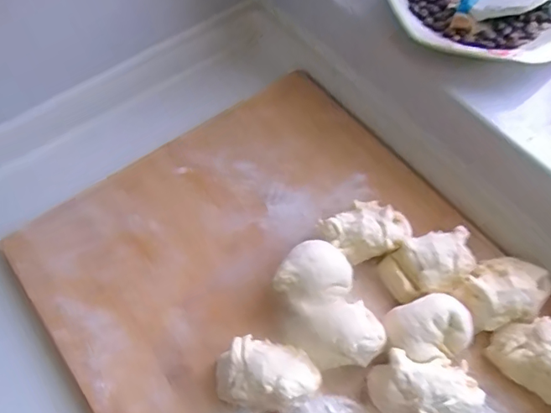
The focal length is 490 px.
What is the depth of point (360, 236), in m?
0.439
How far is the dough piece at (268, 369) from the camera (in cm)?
40.6
